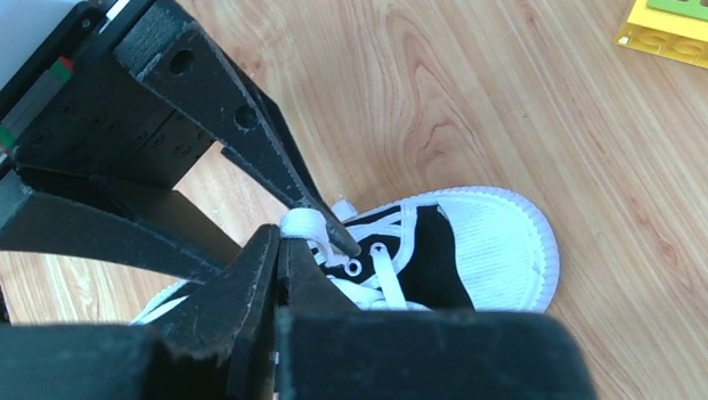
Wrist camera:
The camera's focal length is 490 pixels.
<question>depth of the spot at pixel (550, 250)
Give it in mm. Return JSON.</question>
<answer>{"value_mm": 257}</answer>
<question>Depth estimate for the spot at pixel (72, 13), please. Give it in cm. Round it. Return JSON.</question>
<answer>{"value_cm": 12}</answer>
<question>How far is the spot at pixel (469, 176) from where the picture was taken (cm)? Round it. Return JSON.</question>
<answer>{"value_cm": 30}</answer>
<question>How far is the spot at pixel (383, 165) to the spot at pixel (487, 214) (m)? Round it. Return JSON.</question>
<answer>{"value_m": 0.08}</answer>
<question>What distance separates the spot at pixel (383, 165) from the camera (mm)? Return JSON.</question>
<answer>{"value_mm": 310}</answer>
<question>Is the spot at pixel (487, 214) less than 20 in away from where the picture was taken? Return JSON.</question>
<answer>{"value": true}</answer>
